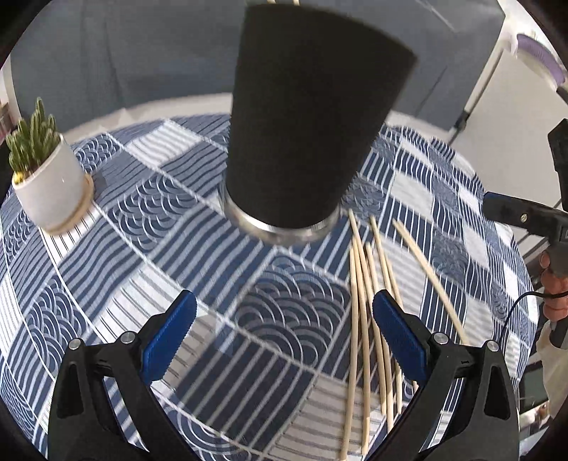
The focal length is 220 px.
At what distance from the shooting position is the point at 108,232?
0.149 meters

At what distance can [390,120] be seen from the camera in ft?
1.555

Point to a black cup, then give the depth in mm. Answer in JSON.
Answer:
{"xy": [305, 121], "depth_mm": 100}

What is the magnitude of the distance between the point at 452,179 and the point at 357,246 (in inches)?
12.70

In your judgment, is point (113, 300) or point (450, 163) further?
point (450, 163)

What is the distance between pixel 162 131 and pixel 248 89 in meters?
0.202

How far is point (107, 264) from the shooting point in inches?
5.31

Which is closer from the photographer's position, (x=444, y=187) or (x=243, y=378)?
(x=243, y=378)

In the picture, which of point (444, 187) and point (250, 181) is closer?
point (250, 181)

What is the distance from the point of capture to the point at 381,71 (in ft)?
0.244

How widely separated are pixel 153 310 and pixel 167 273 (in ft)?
0.102

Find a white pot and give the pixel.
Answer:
[53, 184]

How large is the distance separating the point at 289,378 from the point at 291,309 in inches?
2.03

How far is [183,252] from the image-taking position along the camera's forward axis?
6.25 inches

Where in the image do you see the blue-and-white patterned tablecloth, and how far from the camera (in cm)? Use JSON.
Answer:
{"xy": [142, 199], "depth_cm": 17.6}

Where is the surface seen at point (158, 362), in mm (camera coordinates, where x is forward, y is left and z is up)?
(62, 47, -50)

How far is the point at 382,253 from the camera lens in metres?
0.195

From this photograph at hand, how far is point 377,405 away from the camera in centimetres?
11.7

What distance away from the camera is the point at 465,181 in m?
0.367

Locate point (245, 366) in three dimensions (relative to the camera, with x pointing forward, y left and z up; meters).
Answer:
(0.123, 0.024, -0.090)
